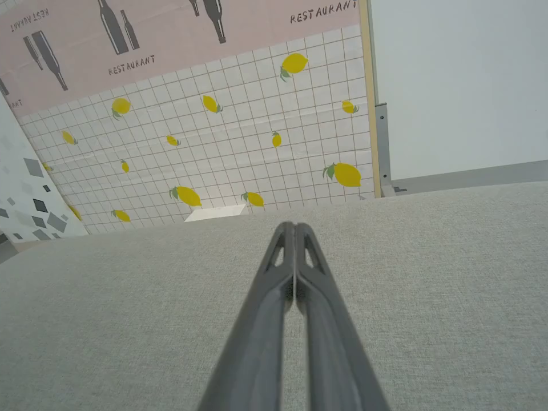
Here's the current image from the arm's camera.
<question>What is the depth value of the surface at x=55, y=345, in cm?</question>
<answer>29.5 centimeters</answer>
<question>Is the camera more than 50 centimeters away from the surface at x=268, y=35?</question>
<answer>yep</answer>
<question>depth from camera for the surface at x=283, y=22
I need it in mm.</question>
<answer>734 millimeters</answer>
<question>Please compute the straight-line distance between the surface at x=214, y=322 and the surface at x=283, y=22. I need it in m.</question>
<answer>0.757 meters</answer>
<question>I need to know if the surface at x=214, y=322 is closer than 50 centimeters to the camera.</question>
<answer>yep</answer>
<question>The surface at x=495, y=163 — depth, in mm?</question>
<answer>952 millimeters</answer>
